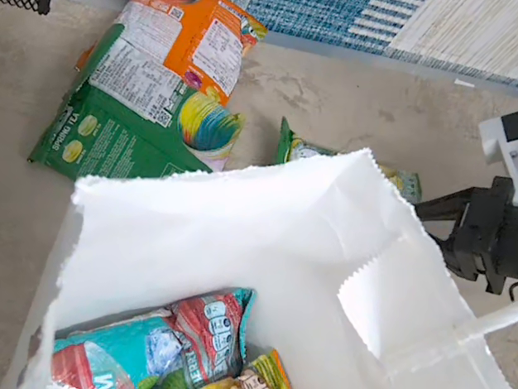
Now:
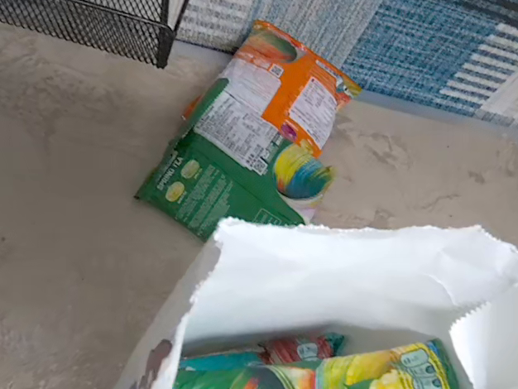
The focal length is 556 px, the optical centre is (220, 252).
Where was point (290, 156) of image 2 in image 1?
[196, 105]
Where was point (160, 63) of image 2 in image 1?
[42, 8]
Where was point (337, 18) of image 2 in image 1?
out of view
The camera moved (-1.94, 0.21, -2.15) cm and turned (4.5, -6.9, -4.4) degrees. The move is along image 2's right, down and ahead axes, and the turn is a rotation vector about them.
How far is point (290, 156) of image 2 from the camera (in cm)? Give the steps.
Match in image 1: (196, 105)
Lens distortion: small, but non-square pixels can throw off triangulation
Depth: about 50.8 cm
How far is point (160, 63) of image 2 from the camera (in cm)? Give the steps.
Match in image 1: (42, 8)
Lens distortion: small, but non-square pixels can throw off triangulation
Depth: about 45.0 cm
